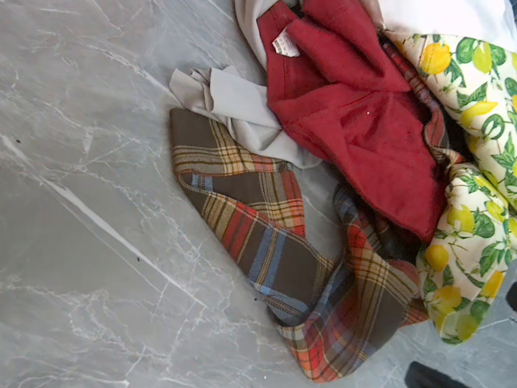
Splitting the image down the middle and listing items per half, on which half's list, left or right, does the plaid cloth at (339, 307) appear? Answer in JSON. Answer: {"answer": "right"}
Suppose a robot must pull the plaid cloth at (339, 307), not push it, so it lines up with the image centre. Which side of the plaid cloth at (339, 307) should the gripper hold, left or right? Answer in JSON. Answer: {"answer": "left"}
